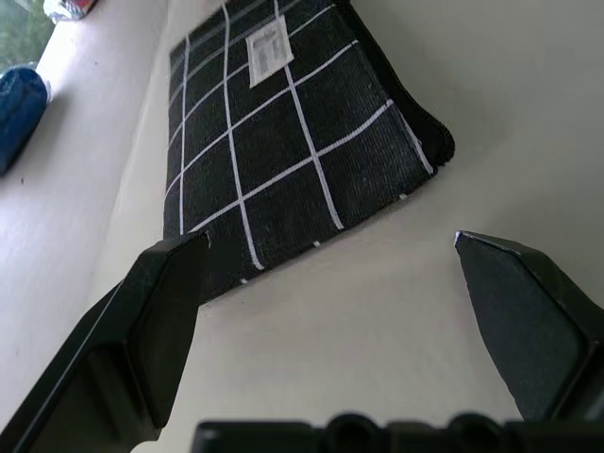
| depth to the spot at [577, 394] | 0.061 meters |
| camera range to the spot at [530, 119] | 0.108 meters |
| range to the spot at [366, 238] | 0.124 meters |
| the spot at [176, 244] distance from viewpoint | 0.083 meters |
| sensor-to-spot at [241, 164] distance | 0.161 meters |
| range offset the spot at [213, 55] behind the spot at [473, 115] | 0.100 meters |
